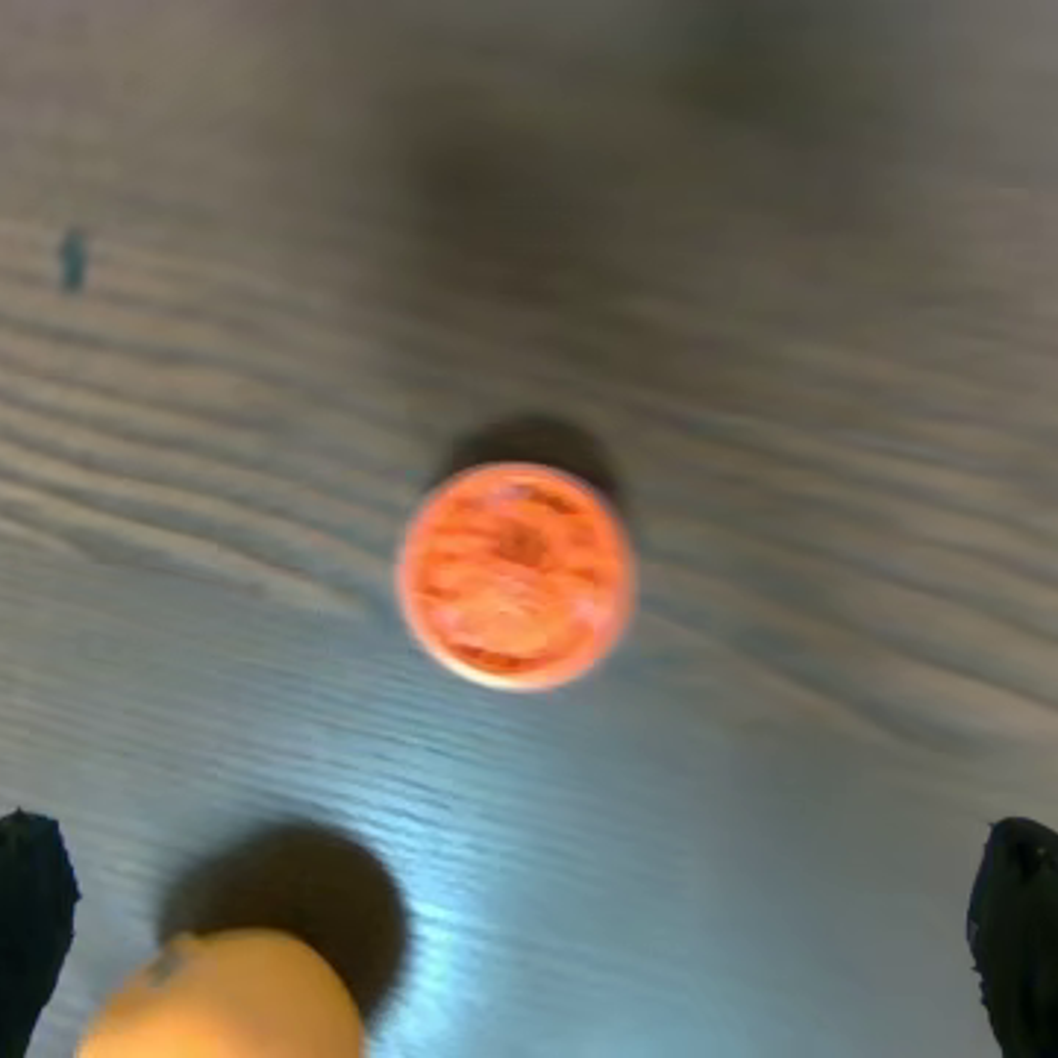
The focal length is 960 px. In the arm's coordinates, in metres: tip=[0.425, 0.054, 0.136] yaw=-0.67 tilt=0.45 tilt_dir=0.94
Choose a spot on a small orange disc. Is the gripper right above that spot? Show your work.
Small orange disc: at (515, 574)
Where the gripper would land: (513, 671)
Error right in the image ≈ 0.000 m
Error up in the image ≈ 0.023 m
Image right, in the arm's axes = (cos(yaw), sin(yaw)) = (cos(-0.67), sin(-0.67)) = (0.784, -0.621)
Image up, in the arm's axes = (-sin(yaw), cos(yaw)) = (0.621, 0.784)
Move = error right × image right + error up × image up = 0.000 × (0.784, -0.621) + 0.023 × (0.621, 0.784) = (0.014, 0.018) m
Target = tip + move = (0.425, 0.054) + (0.014, 0.018) = (0.439, 0.072) m
Length of the move = √(0.014² + 0.018²) = 0.023 m
Lined up (within 0.02 m)? 0.023 ≥ 0.02, so no
